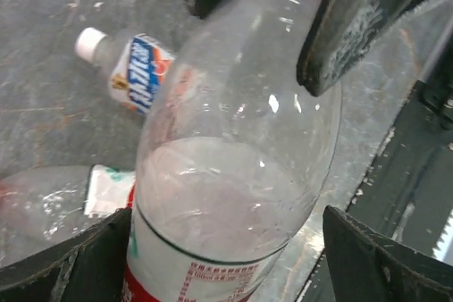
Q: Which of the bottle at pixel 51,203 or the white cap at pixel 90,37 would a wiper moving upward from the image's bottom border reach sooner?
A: The bottle
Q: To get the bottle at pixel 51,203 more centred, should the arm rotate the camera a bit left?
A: Yes
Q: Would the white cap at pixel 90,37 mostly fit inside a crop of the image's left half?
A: Yes
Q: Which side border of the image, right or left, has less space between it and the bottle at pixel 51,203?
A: Left
